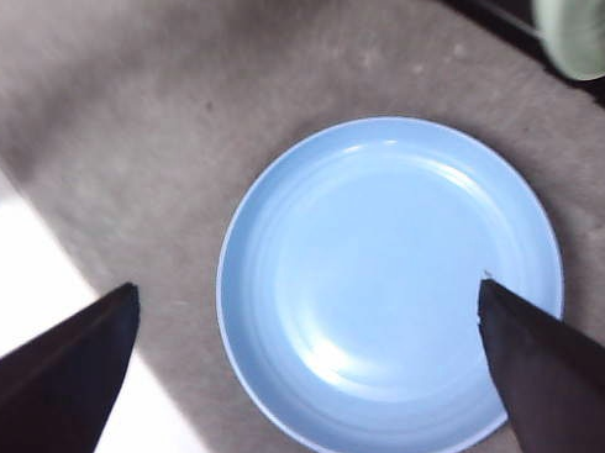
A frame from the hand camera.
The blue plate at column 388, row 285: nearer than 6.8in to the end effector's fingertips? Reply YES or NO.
NO
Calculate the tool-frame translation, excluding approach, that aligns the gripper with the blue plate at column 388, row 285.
1.9in to the right, 4.6in down
